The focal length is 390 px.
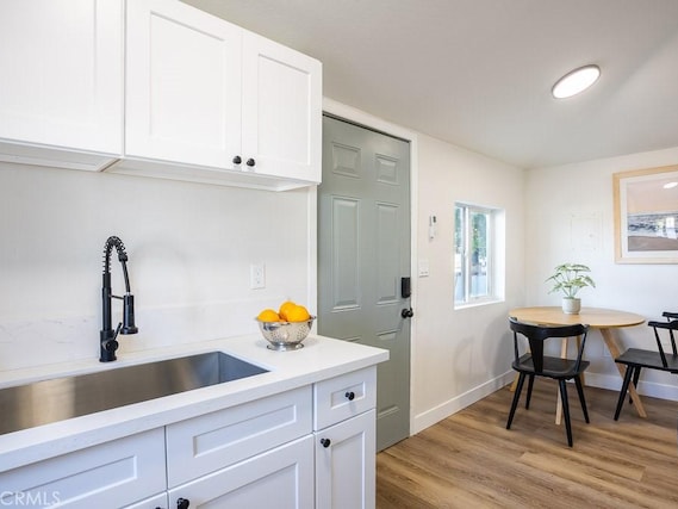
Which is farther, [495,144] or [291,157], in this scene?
[495,144]

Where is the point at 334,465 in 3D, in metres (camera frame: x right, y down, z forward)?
(-0.02, 0.73, 1.35)

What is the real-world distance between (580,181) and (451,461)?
2877mm

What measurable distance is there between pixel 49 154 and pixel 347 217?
139cm

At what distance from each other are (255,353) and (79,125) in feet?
2.99

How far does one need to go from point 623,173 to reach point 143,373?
397 centimetres

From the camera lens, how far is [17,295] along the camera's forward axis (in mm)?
1271

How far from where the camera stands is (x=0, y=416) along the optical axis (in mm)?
1132

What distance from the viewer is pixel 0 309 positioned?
1247 mm

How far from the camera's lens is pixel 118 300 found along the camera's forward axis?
145 centimetres

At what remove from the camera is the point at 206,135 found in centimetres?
134

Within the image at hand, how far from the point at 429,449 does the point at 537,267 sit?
2.35 metres

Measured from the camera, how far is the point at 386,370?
2.46 metres

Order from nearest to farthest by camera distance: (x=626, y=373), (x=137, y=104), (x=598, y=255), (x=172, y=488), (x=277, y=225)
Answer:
(x=172, y=488) < (x=137, y=104) < (x=277, y=225) < (x=626, y=373) < (x=598, y=255)

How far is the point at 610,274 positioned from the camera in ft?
11.5

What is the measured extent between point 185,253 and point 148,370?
0.46m

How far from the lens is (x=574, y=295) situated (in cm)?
357

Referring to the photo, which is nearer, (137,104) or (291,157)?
(137,104)

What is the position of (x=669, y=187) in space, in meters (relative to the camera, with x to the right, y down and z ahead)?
(2.77, -0.56, 3.18)

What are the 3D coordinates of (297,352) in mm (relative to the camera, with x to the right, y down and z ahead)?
(-158, 374, 1501)

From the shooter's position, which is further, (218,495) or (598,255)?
(598,255)

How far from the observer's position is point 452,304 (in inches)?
119

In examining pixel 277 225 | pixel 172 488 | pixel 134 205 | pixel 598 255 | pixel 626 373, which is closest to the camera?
pixel 172 488
